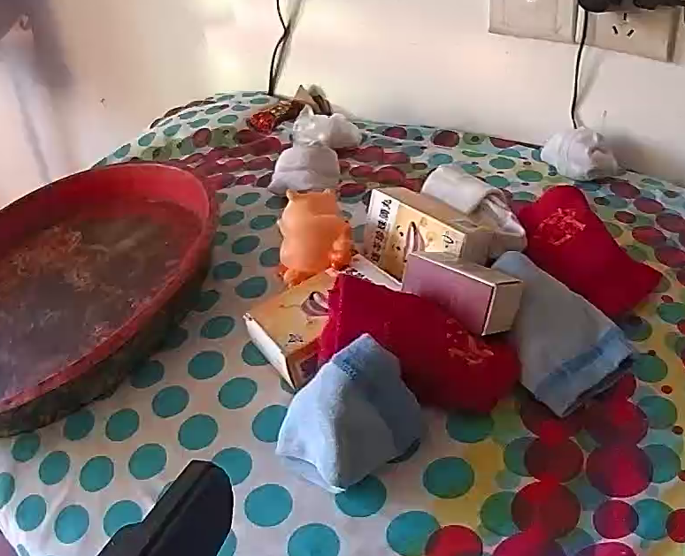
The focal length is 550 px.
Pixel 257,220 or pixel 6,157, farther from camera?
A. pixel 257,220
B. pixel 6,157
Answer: B. pixel 6,157
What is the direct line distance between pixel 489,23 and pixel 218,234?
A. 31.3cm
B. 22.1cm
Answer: A. 31.3cm
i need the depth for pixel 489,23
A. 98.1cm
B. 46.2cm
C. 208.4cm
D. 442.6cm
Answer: B. 46.2cm
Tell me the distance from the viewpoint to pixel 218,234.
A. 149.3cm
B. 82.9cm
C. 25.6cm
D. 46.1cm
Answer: D. 46.1cm
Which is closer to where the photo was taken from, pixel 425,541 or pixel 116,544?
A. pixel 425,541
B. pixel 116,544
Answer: B. pixel 116,544
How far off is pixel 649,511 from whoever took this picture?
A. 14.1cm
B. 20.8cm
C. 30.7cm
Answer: B. 20.8cm
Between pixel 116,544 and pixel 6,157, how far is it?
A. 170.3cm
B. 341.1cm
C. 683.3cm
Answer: A. 170.3cm
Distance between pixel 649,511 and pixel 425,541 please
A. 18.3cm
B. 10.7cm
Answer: B. 10.7cm
